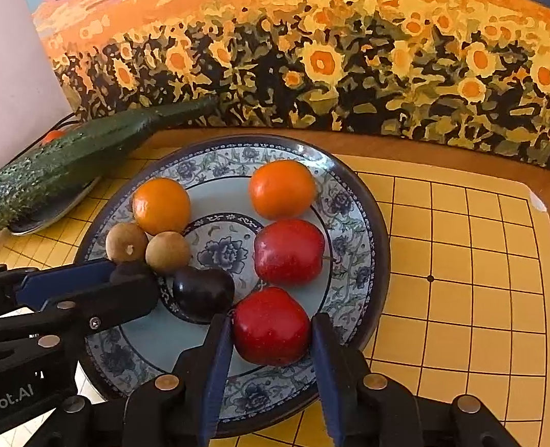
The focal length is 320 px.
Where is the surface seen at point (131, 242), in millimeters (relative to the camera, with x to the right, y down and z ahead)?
(-77, 9, 156)

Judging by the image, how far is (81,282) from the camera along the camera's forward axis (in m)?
0.136

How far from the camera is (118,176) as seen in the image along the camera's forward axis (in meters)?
0.238

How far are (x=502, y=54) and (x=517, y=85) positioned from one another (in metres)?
0.025

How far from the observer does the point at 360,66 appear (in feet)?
0.593

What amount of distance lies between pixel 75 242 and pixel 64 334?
14.8 centimetres

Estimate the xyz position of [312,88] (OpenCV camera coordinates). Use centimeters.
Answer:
(2.6, -9.4, 20.4)

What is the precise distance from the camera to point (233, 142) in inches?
7.98

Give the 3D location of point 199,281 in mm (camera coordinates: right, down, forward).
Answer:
(-33, 25, 134)

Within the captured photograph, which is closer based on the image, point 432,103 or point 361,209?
point 361,209

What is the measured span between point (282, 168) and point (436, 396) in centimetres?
13.0

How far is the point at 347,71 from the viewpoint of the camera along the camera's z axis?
0.186m

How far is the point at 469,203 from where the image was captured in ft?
0.536

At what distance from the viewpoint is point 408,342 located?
126mm

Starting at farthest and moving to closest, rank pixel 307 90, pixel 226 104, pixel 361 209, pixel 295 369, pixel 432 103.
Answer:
1. pixel 226 104
2. pixel 307 90
3. pixel 432 103
4. pixel 361 209
5. pixel 295 369

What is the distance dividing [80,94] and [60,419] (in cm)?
31.7

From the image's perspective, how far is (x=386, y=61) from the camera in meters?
0.172

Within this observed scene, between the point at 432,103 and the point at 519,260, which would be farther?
the point at 432,103

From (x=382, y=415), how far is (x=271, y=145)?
0.167 meters

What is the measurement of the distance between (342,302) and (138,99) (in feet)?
0.804

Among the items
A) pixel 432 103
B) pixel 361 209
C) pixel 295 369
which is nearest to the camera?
pixel 295 369

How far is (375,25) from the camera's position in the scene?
15.6 cm
